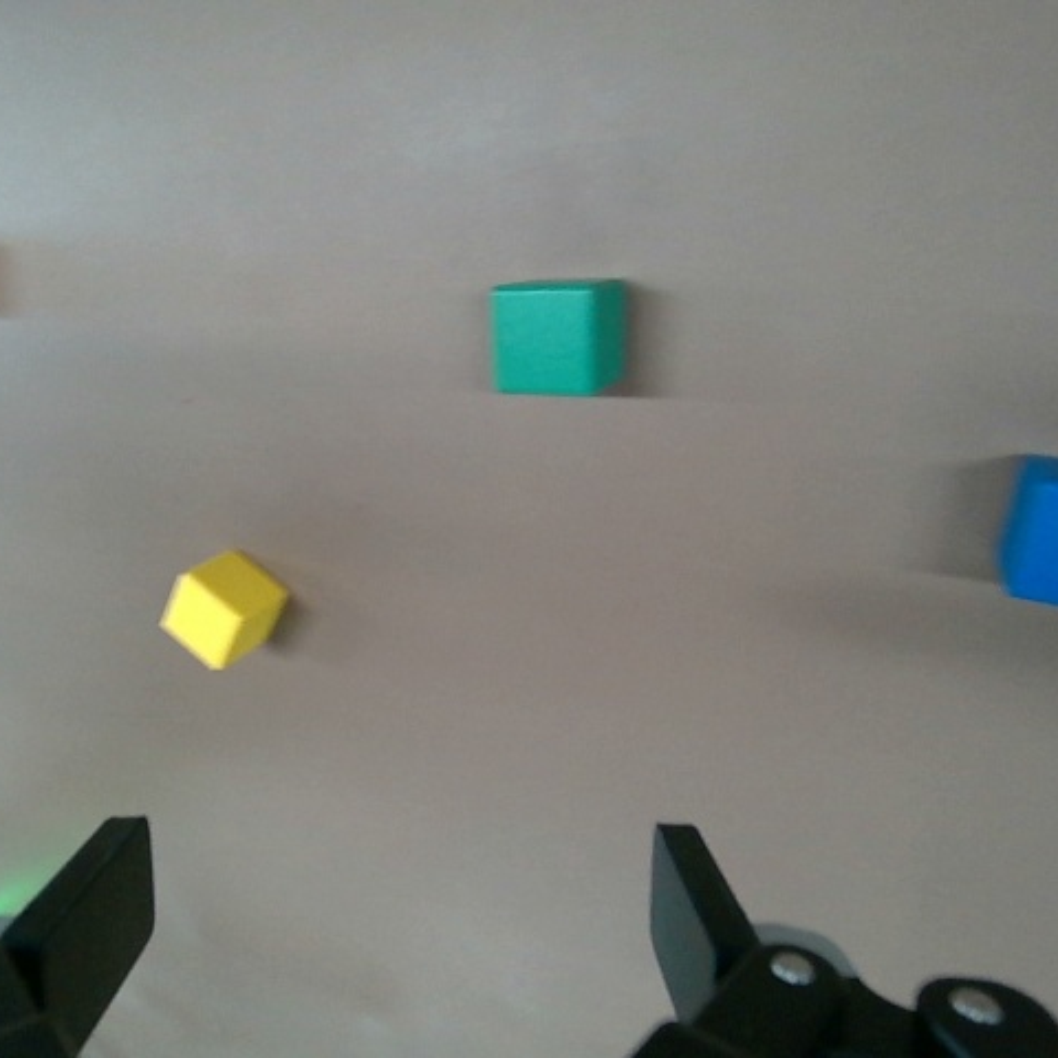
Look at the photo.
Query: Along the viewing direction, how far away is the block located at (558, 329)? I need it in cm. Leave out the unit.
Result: 37.8
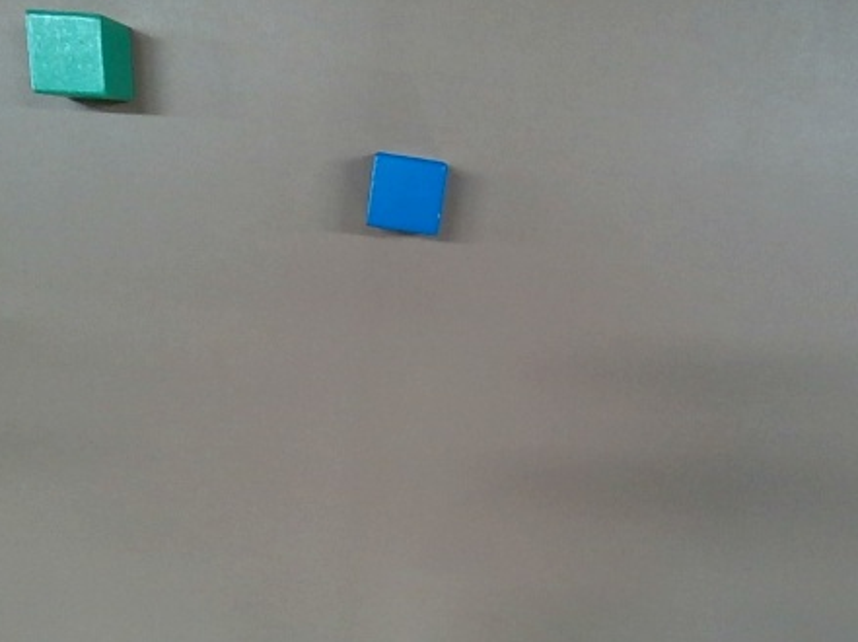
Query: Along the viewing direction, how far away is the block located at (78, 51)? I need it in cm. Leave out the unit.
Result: 47.9
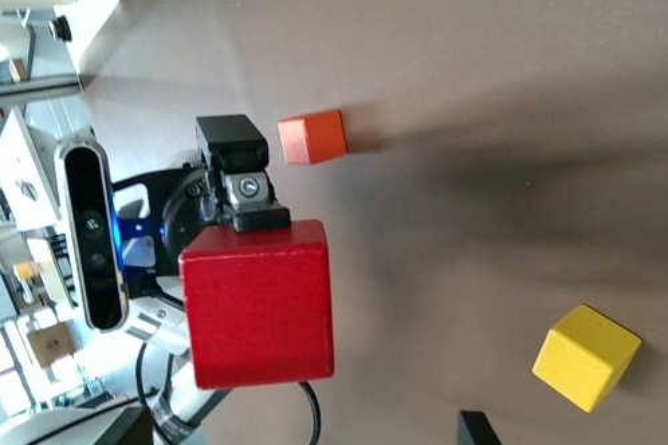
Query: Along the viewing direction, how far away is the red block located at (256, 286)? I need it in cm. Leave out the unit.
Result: 23.7
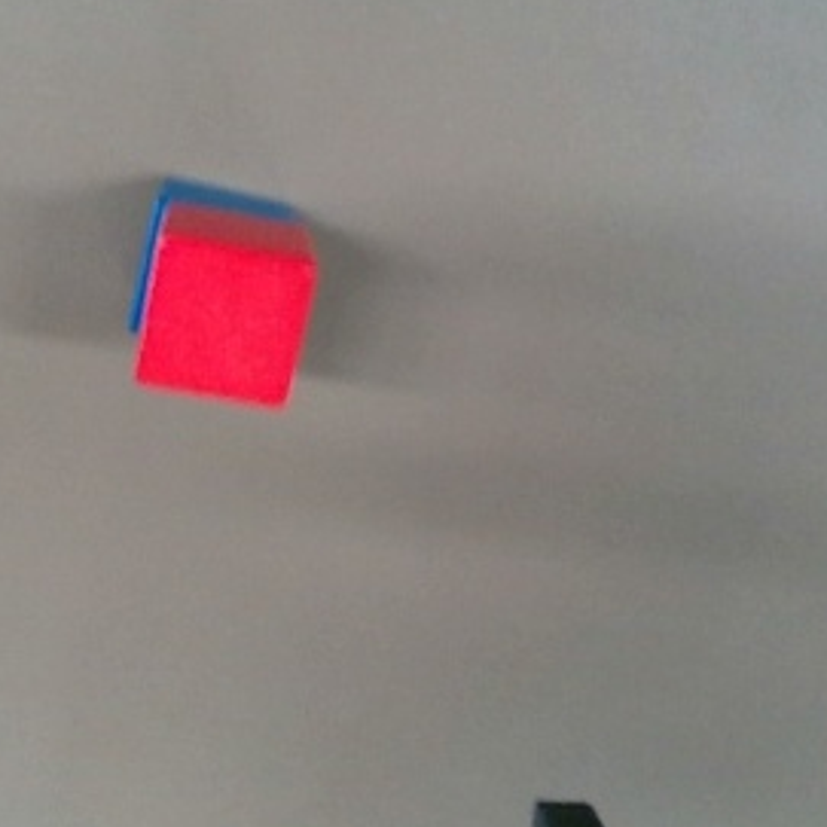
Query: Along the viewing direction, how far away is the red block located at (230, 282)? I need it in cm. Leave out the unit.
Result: 36.0
